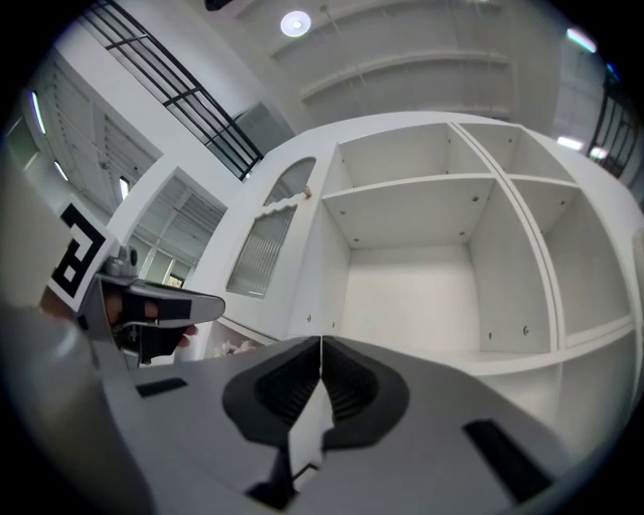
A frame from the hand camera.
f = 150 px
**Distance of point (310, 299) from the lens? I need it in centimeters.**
29.6 cm

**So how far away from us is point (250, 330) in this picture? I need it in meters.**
0.269 m

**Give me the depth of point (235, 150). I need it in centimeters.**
183.2 cm

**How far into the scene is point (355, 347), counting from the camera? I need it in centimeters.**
8.3 cm

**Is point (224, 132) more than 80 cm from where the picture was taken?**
yes

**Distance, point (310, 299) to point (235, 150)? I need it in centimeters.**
265.8 cm

